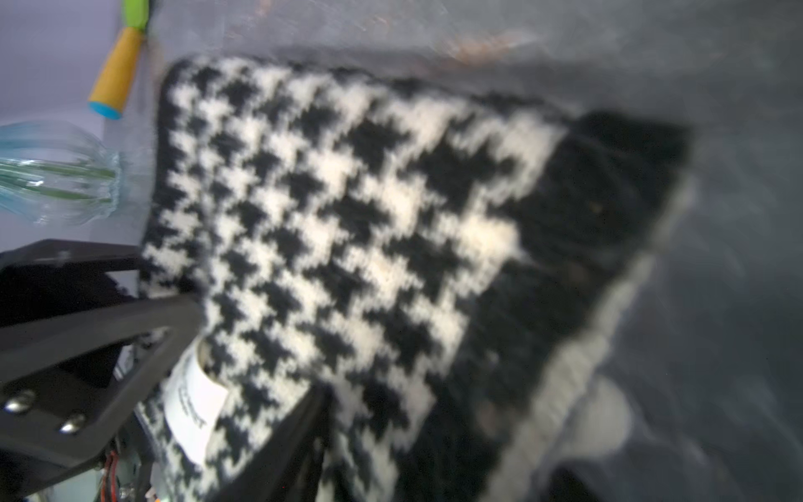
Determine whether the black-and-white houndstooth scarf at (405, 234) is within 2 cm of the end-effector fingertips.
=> No.
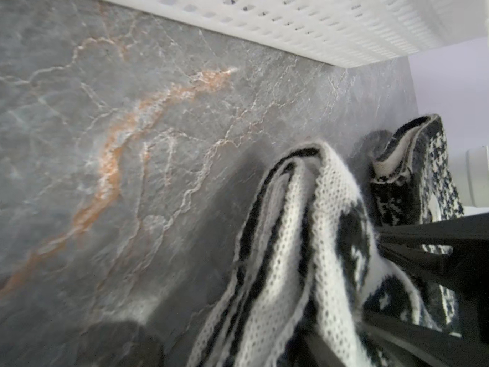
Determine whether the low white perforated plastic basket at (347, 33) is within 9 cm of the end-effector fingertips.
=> No.
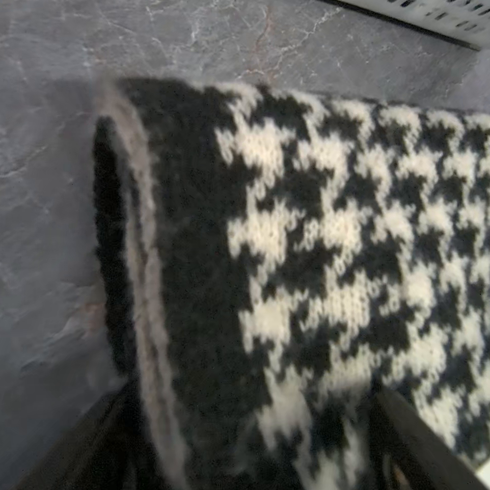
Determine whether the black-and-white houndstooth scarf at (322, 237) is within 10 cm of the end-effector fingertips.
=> Yes.
